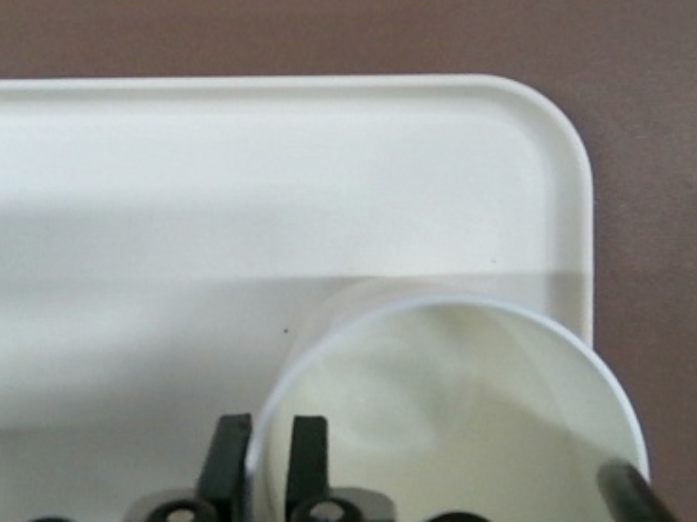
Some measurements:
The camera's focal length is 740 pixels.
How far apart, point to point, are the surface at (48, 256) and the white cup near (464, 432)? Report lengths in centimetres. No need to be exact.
14 cm
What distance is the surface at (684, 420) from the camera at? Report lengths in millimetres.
228 mm
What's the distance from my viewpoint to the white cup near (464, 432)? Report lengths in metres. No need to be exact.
0.21 m
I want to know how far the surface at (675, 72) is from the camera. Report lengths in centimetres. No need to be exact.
22 cm
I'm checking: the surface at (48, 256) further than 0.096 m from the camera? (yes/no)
yes
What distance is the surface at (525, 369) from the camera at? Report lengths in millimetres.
187 mm
